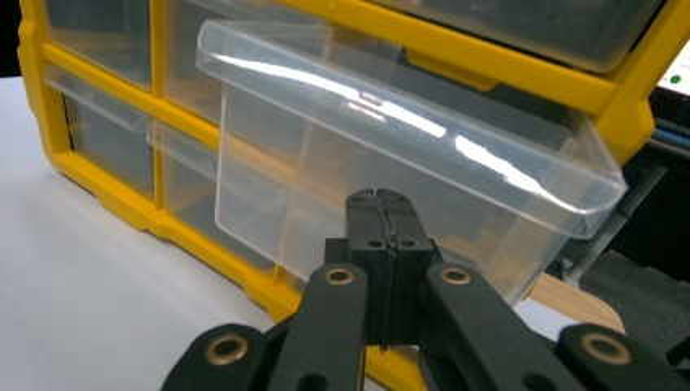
What's the distance from my viewpoint to pixel <628, 245> (cm)? A rough figure will do. 163
Is the distance from the camera to pixel <615, 241> greater than the distance to pixel <178, 201>? yes
How far away does pixel <469, 56> sit from the point where this was shot (cm)? A rough figure will do. 14
